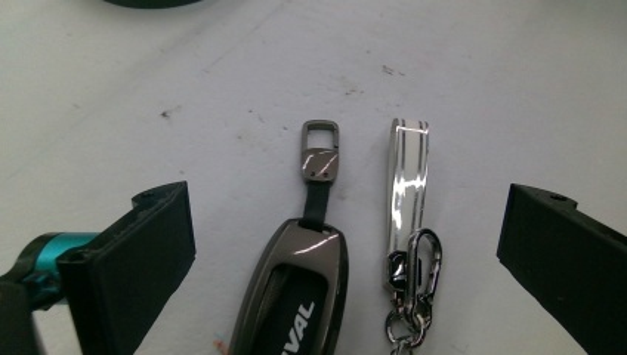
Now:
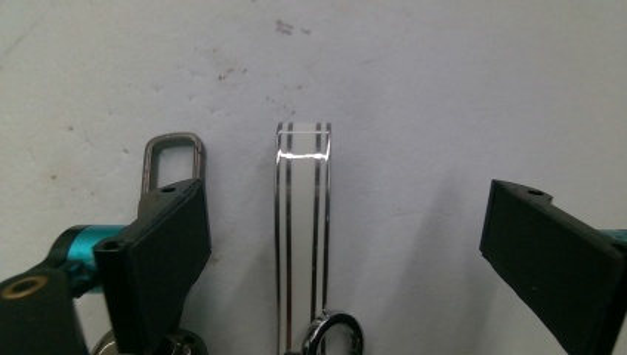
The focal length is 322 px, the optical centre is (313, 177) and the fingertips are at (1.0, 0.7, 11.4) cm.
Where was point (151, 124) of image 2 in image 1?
[302, 115]
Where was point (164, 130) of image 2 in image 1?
[314, 118]
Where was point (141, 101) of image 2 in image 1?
[295, 101]
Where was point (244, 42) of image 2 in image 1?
[362, 75]
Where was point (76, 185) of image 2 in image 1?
[253, 144]
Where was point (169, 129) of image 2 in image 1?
[316, 118]
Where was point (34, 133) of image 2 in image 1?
[228, 111]
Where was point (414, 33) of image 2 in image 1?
[473, 83]
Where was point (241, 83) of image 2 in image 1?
[360, 99]
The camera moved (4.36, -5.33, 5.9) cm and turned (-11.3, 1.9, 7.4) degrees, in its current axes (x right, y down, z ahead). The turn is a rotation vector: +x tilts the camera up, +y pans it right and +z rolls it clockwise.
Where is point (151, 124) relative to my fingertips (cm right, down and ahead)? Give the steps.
Match in image 1: (302, 115)
Lens distortion: small
With the camera's turn undone = (302, 115) rotated by (11.3, -1.9, -7.4) degrees = (278, 48)
Disparity in x = 278 - 151 = 127 px
Pixels from centre = 278 - 313 = -35 px
Depth = (focal length · move right - pixels from centre · move ahead) / disparity = (322 · 4.36 - (-35) · 5.9) / 127 = (1403.92 - (-206.5)) / 127 = 1610.42 / 127 = 12.7 cm
Right of the camera = (x - centre x) · depth / focal length = (151 - 313) · 12.7 / 322 = -6.4 cm
Down from the camera = (y - centre y) · depth / focal length = (124 - 177) · 12.7 / 322 = -2.1 cm
Offset = (right, down, depth) - fingertips = (-6.4, -2.1, 12.7) - (1.0, 0.7, 11.4) = (-7.4, -2.8, 1.3) cm
Would closing now pinch that exact spot? no
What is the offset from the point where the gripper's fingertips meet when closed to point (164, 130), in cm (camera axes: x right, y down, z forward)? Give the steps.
Match in image 1: (314, 118)
Lens distortion: small
With the camera's turn undone = (314, 118) rotated by (11.3, -1.9, -7.4) degrees = (291, 50)
Disparity in x = 291 - 164 = 127 px
Pixels from centre = 291 - 313 = -22 px
Depth = (focal length · move right - pixels from centre · move ahead) / disparity = (322 · 4.36 - (-22) · 5.9) / 127 = (1403.92 - (-129.8)) / 127 = 1533.72 / 127 = 12.1 cm
Right of the camera = (x - centre x) · depth / focal length = (164 - 313) · 12.1 / 322 = -5.6 cm
Down from the camera = (y - centre y) · depth / focal length = (130 - 177) · 12.1 / 322 = -1.8 cm
Offset = (right, down, depth) - fingertips = (-5.6, -1.8, 12.1) - (1.0, 0.7, 11.4) = (-6.6, -2.5, 0.7) cm
Would closing now pinch that exact spot? no
